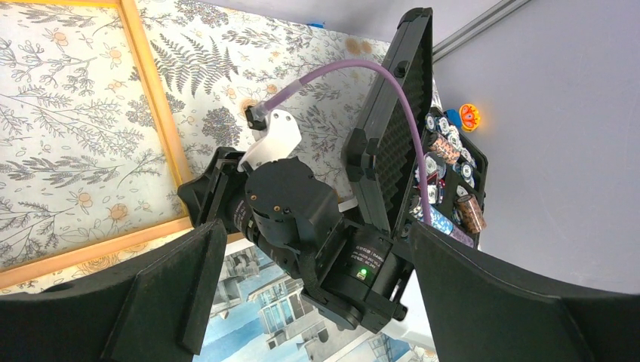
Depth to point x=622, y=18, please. 22.5in
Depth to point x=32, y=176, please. 13.8in
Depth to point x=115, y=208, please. 15.1in
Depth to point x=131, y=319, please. 3.0in
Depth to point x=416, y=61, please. 22.8in
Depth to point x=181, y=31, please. 18.9in
